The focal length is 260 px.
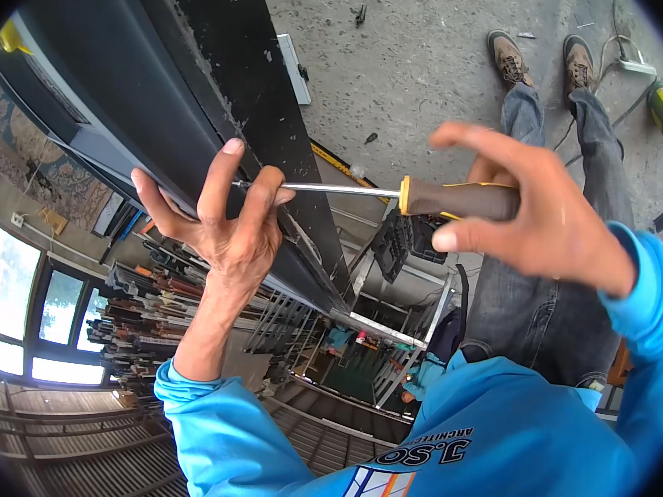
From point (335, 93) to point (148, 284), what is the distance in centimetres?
221.6

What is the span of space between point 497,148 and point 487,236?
2.04 inches

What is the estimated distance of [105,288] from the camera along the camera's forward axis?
1710 millimetres

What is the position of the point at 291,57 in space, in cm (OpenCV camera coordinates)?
(-15.5, -76.2, 79.3)

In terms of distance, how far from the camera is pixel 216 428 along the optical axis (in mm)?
210

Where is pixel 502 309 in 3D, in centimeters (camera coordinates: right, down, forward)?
(27.3, 9.8, 33.2)

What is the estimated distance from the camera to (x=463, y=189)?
14.1 centimetres

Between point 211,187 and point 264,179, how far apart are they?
44mm

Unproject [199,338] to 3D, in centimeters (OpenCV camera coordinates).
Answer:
(-15.0, 10.4, 24.9)

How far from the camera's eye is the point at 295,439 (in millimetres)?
3600

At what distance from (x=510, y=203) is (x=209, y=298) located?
27.6 centimetres

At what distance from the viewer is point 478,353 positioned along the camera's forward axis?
13.07 inches

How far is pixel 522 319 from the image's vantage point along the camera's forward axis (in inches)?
11.77

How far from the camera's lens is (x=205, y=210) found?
0.139 metres

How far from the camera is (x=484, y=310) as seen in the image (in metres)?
0.357

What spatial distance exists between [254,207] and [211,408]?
0.247 metres

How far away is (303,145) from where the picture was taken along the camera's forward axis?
0.831ft

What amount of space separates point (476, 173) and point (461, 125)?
43mm
